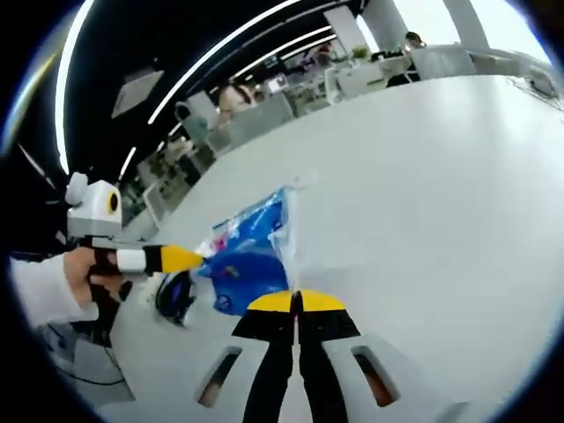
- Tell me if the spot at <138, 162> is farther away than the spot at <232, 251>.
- yep
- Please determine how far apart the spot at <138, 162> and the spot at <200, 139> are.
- roughly 2254 mm
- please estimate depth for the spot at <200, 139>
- roughly 3239 mm
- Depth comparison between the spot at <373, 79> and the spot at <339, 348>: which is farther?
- the spot at <373, 79>
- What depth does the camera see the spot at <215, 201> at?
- roughly 553 mm
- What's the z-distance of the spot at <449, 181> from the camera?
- roughly 190 mm
